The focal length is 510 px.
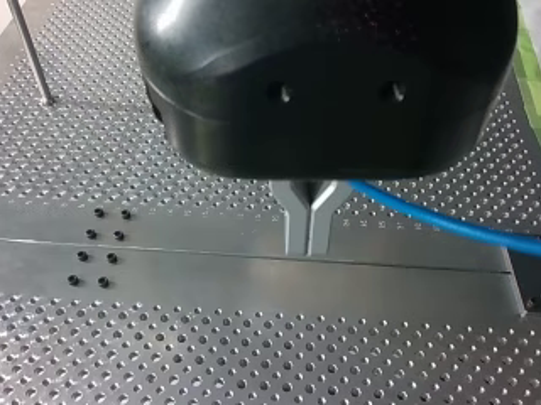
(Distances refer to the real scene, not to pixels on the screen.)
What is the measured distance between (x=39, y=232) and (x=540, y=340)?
51.9 centimetres

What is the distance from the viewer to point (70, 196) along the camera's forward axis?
594mm

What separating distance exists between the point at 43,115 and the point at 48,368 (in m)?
0.369

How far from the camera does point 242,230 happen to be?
56.6 centimetres

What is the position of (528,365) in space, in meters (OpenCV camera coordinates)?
(0.235, 0.149, 0.467)

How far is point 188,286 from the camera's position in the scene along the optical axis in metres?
0.515

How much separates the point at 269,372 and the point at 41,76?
0.488 m

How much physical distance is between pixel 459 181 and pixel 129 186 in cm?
39.4

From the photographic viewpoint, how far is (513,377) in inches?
18.06

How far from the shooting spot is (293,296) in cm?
51.1

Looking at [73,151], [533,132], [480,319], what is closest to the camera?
[480,319]

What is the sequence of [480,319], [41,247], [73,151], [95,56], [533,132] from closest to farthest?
1. [480,319]
2. [41,247]
3. [73,151]
4. [533,132]
5. [95,56]

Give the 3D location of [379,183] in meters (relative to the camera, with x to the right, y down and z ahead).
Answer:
(0.131, -0.023, 0.616)

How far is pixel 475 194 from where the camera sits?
1.998 feet

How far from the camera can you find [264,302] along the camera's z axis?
19.84 inches

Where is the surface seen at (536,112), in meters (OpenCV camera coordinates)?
(0.367, -0.125, 0.717)

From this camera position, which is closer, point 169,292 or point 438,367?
point 438,367

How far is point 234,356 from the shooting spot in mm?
465

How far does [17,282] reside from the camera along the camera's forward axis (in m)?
0.513

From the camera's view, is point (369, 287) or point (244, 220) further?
point (244, 220)

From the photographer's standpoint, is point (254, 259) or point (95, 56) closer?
point (254, 259)

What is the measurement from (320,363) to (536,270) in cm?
25.3

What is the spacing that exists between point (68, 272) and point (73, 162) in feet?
0.542
